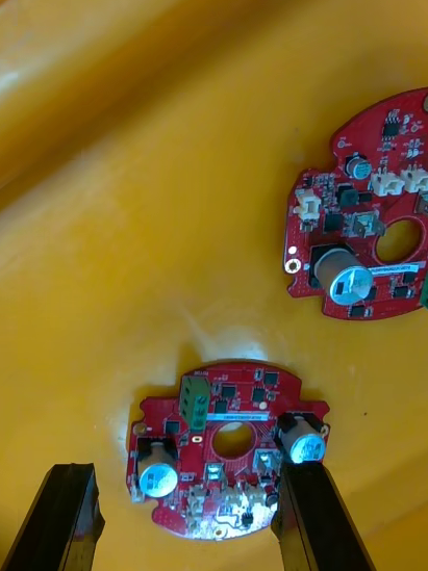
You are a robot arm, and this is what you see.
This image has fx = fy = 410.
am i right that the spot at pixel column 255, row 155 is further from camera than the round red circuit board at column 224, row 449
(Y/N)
N
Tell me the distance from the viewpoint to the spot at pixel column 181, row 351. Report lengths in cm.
16.6 cm
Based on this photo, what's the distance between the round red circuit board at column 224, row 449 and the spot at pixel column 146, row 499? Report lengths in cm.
4.0 cm
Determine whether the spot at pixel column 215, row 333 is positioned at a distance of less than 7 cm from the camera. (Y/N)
N
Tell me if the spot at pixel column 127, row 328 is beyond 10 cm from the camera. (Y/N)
Y
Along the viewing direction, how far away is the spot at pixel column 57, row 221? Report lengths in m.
0.136 m
